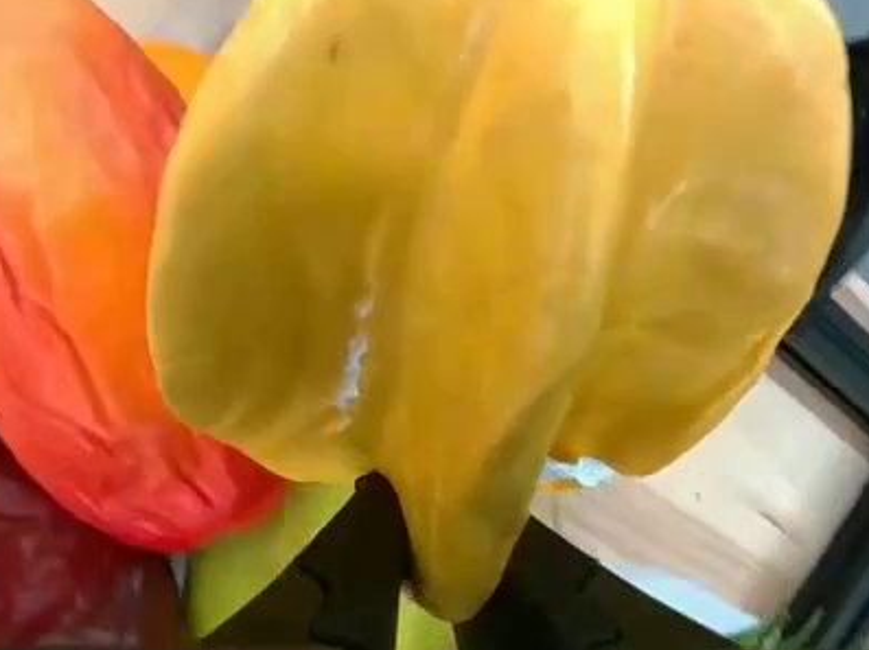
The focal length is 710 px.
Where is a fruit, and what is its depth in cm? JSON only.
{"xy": [502, 195], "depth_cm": 6.8}
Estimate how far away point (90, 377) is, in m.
0.117
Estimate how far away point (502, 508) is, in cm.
7.7
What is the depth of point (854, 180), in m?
0.220
